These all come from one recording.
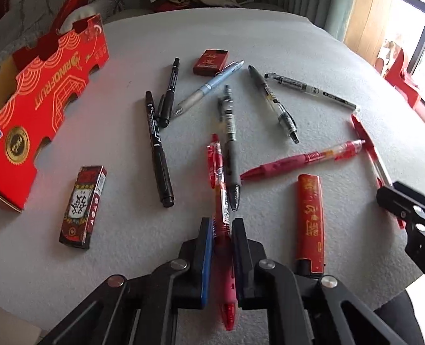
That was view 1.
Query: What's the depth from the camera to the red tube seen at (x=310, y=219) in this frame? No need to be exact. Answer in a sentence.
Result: That's 0.12 meters.
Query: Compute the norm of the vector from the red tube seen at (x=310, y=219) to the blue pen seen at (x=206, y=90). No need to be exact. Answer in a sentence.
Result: The distance is about 0.16 meters.
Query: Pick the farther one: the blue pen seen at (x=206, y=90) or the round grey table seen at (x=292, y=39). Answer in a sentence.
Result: The round grey table lies farther out.
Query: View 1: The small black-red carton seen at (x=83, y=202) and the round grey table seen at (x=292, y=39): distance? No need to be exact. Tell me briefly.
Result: About 0.46 meters apart.
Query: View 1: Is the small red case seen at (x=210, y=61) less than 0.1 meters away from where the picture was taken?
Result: no
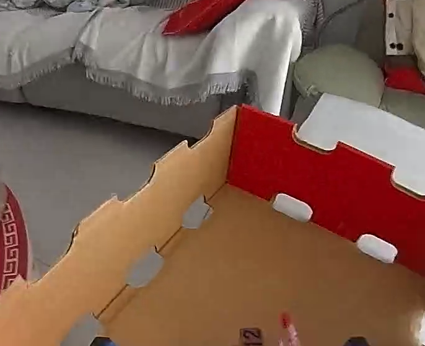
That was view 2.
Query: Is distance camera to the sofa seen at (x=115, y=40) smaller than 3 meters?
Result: yes
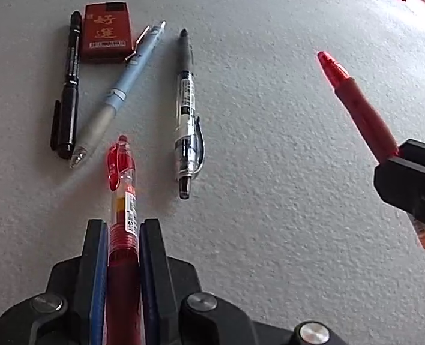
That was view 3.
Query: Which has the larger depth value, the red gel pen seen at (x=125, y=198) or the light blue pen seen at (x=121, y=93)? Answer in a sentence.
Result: The farther one is the light blue pen.
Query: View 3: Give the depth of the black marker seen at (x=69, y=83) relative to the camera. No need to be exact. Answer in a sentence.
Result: It's about 0.20 meters away.
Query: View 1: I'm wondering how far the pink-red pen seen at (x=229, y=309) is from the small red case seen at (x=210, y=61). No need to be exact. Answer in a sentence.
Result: The distance is about 0.26 meters.
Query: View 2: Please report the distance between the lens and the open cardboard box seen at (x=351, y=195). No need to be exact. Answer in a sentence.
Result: Its depth is about 0.32 meters.
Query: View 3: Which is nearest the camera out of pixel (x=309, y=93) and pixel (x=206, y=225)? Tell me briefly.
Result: pixel (x=206, y=225)
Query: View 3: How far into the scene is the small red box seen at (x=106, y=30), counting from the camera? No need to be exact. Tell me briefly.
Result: 0.23 meters, roughly.
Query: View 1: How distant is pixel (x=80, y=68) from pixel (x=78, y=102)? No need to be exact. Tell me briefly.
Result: About 0.05 meters apart.
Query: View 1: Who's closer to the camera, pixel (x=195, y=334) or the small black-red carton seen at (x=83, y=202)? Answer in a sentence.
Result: That would be pixel (x=195, y=334).
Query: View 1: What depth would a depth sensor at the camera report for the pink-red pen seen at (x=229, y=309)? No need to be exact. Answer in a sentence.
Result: I'd say 0.09 meters.
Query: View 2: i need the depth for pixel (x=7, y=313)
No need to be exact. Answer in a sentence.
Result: I'd estimate 0.16 meters.
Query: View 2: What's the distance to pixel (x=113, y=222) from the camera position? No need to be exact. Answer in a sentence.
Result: I'd estimate 0.23 meters.
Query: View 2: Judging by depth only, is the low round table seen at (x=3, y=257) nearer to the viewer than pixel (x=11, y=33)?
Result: yes
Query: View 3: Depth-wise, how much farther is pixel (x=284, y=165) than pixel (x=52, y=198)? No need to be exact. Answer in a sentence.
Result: I'd say 0.04 meters.
